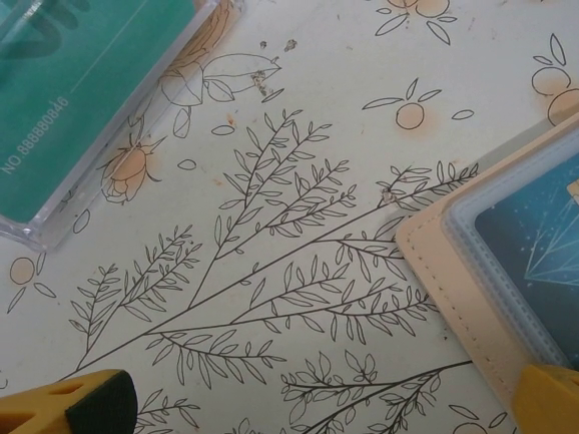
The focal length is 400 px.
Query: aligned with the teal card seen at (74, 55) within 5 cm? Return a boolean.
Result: false
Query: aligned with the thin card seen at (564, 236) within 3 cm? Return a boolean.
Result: false
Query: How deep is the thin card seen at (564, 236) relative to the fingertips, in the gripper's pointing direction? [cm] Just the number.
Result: 1.7
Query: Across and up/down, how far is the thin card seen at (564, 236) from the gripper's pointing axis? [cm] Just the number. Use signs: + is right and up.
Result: 5.8, 3.2
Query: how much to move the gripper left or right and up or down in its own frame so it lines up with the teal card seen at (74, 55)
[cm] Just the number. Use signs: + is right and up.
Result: -7.1, 7.2
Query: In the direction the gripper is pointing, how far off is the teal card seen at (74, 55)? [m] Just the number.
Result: 0.051
